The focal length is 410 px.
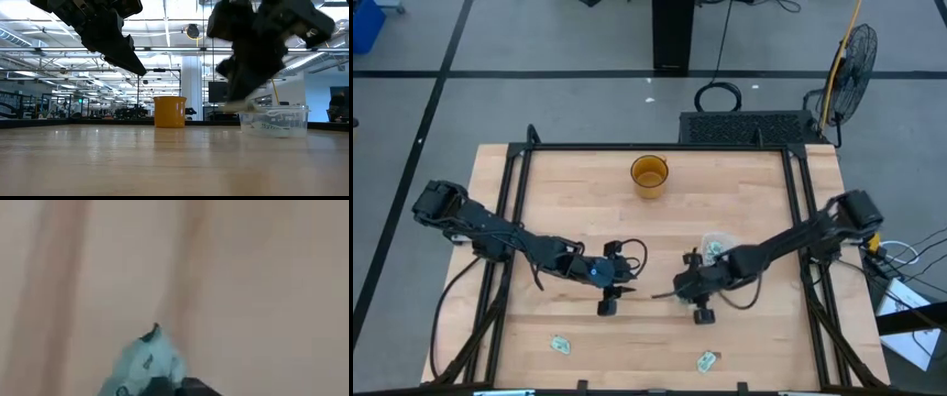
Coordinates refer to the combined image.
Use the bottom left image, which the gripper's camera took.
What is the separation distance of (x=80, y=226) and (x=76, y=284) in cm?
2.4

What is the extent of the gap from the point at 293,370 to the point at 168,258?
6.3cm

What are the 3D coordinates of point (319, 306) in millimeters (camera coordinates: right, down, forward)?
(54, 4, 158)

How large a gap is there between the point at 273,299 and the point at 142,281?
5.0 cm

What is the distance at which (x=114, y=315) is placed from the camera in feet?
0.511

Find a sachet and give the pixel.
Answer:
[131, 375]

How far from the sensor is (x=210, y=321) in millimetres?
156

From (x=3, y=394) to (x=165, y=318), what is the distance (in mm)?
69

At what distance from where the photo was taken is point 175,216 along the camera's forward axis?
16.6 centimetres

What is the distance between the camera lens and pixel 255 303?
6.22 inches

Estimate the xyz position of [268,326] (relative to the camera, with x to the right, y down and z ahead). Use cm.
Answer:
(3.5, 1.1, 15.6)

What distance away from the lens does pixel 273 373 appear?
0.152 meters

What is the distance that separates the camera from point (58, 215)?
166 millimetres

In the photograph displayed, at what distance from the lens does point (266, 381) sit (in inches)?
5.93

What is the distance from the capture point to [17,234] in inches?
6.45
